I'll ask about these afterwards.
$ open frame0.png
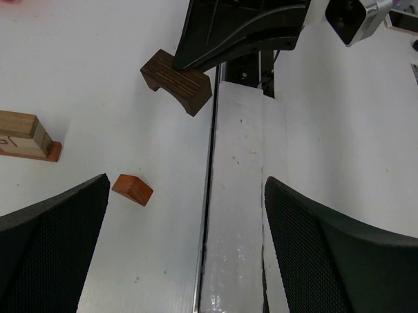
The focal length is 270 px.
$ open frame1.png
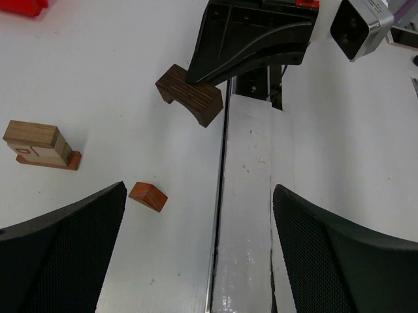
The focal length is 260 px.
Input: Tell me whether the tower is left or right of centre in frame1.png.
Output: Left.
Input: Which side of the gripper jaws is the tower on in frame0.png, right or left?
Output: Left.
